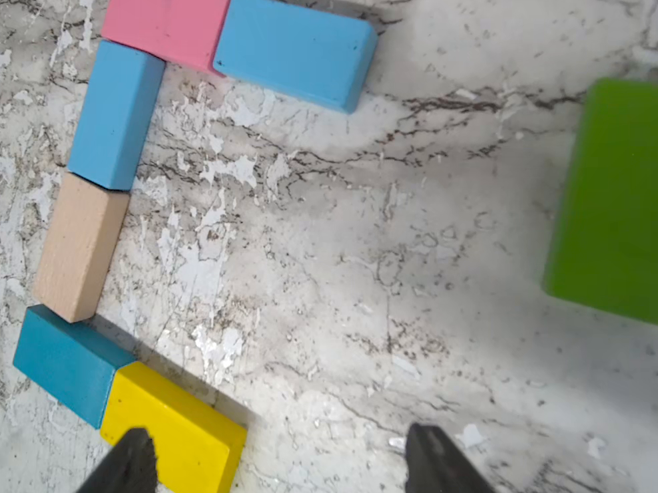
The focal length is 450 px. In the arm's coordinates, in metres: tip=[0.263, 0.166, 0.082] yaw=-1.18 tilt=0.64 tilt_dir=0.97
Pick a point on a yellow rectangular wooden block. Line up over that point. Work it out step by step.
Yellow rectangular wooden block: pixel (198, 439)
Where the gripper would land: (352, 360)
Error right in the image ~ -0.058 m
Error up in the image ~ -0.031 m
Image right, in the arm's axes = (cos(yaw), sin(yaw)) = (cos(-1.18), sin(-1.18)) = (0.381, -0.925)
Image up, in the arm's axes = (-sin(yaw), cos(yaw)) = (0.925, 0.381)
Move = error right * image right + error up * image up = -0.058 * (0.381, -0.925) + (-0.031) * (0.925, 0.381) = (-0.051, 0.042) m
Target = tip + move = (0.263, 0.166) + (-0.051, 0.042) = (0.212, 0.208) m
Distance to move = sqrt((-0.051)**2 + 0.042**2) = 0.066 m
Already lined up (within 0.02 m)? 0.066 >= 0.02, so no
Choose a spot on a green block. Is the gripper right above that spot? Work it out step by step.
Green block: pixel (651, 128)
Where the gripper would land: (352, 360)
Error right in the image ~ 0.087 m
Error up in the image ~ 0.071 m
Image right, in the arm's axes = (cos(yaw), sin(yaw)) = (cos(-1.18), sin(-1.18)) = (0.381, -0.925)
Image up, in the arm's axes = (-sin(yaw), cos(yaw)) = (0.925, 0.381)
Move = error right * image right + error up * image up = 0.087 * (0.381, -0.925) + 0.071 * (0.925, 0.381) = (0.099, -0.053) m
Target = tip + move = (0.263, 0.166) + (0.099, -0.053) = (0.362, 0.113) m
Distance to move = sqrt(0.099**2 + (-0.053)**2) = 0.112 m
Lined up (within 0.02 m)? 0.112 >= 0.02, so no
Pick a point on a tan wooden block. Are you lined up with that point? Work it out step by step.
Tan wooden block: pixel (87, 217)
Where the gripper would land: (352, 360)
Error right in the image ~ -0.116 m
Error up in the image ~ 0.051 m
Image right, in the arm's axes = (cos(yaw), sin(yaw)) = (cos(-1.18), sin(-1.18)) = (0.381, -0.925)
Image up, in the arm's axes = (-sin(yaw), cos(yaw)) = (0.925, 0.381)
Move = error right * image right + error up * image up = -0.116 * (0.381, -0.925) + 0.051 * (0.925, 0.381) = (0.003, 0.127) m
Target = tip + move = (0.263, 0.166) + (0.003, 0.127) = (0.266, 0.293) m
Distance to move = sqrt(0.003**2 + 0.127**2) = 0.127 m
Lined up (within 0.02 m)? 0.127 >= 0.02, so no
